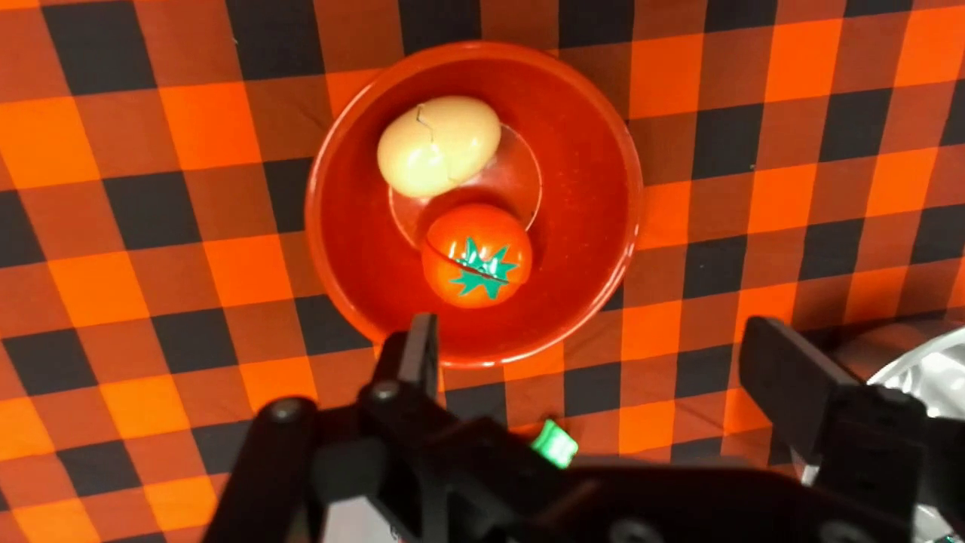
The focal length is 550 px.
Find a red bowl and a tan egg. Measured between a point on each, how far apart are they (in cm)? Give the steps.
Red bowl: pixel (580, 174), depth ~ 29.5 cm
Tan egg: pixel (439, 145), depth ~ 26.6 cm
Difference in the image plane ~ 7.3 cm
Depth difference = 29.5 - 26.6 = 2.9 cm
Straight-line distance = sqrt(difference in the image plane**2 + depth difference**2) = sqrt(7.3**2 + 2.9**2) = 7.9 cm
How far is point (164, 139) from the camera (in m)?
0.29
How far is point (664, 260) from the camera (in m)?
0.36
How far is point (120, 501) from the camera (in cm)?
37.3
